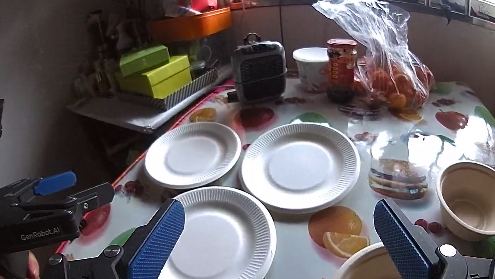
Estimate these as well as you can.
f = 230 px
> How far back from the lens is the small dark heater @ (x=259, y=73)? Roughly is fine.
Looks like 49 cm.
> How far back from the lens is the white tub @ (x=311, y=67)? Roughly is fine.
Looks like 53 cm.
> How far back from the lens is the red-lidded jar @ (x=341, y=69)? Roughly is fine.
Looks like 47 cm.
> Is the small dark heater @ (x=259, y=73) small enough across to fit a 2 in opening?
No.
